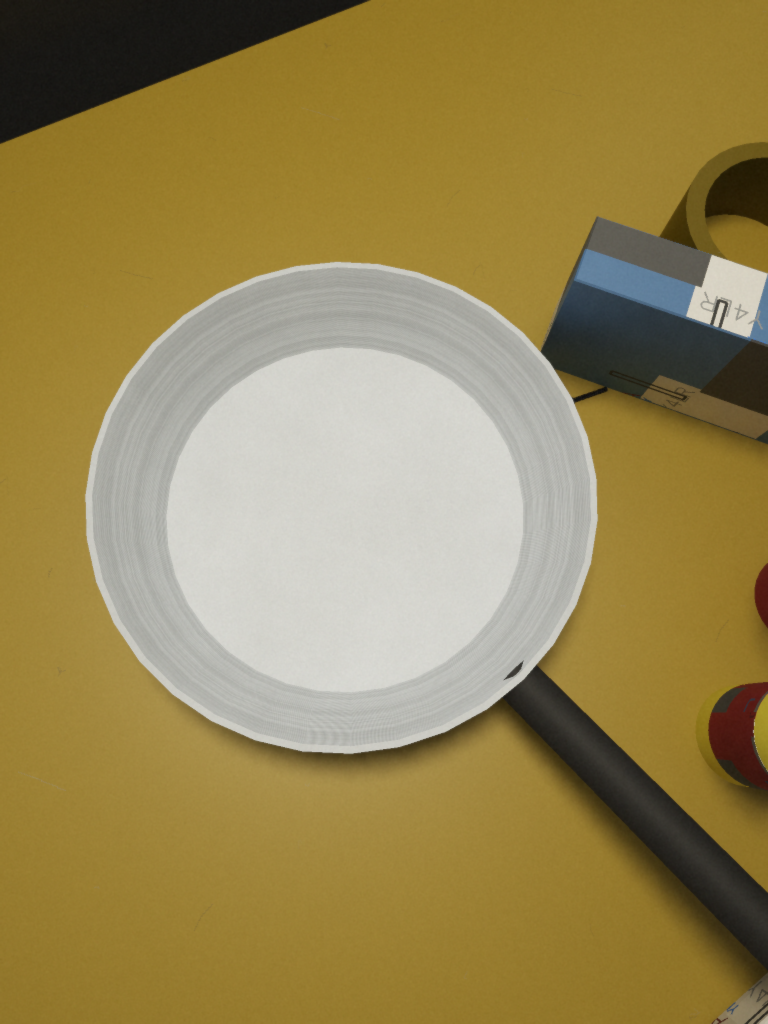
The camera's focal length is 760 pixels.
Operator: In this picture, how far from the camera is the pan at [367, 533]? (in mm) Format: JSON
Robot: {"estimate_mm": 395}
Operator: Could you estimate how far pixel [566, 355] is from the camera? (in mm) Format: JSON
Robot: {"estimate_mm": 408}
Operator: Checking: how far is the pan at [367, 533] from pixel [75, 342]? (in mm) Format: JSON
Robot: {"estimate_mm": 197}
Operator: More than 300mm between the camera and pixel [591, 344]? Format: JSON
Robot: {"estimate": true}
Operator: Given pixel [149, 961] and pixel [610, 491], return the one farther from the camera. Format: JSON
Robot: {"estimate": "pixel [610, 491]"}
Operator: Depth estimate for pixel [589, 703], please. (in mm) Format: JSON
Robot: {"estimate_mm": 379}
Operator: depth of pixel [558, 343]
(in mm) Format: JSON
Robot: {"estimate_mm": 400}
